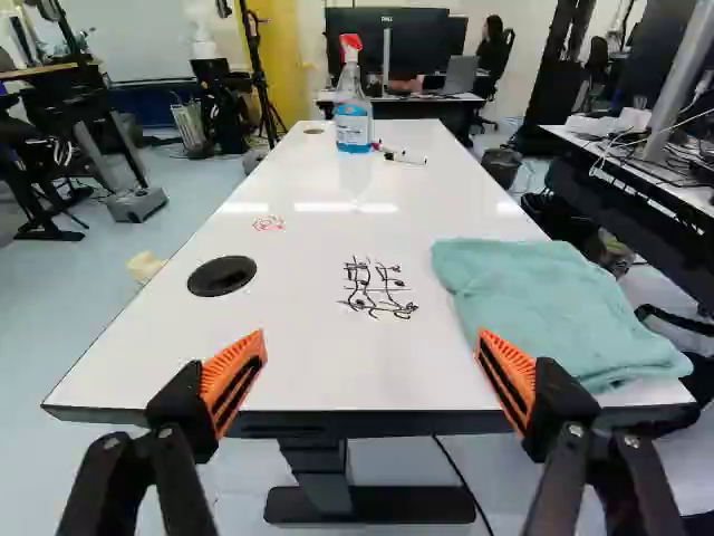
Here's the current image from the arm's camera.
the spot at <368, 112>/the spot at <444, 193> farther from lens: spot at <368, 112>
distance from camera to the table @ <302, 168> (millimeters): 697
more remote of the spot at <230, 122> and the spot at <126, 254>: spot at <230, 122>
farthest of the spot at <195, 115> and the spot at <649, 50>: spot at <195, 115>
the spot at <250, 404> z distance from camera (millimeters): 230
